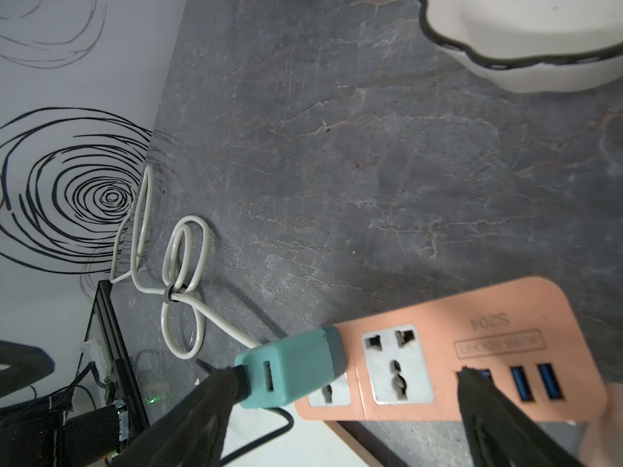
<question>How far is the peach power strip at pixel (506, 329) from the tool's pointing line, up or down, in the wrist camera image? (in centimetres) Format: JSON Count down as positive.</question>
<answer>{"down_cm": -0.6}</answer>
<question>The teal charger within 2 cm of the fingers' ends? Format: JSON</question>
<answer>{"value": false}</answer>
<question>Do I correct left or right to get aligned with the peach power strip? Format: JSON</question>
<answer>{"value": "right"}</answer>
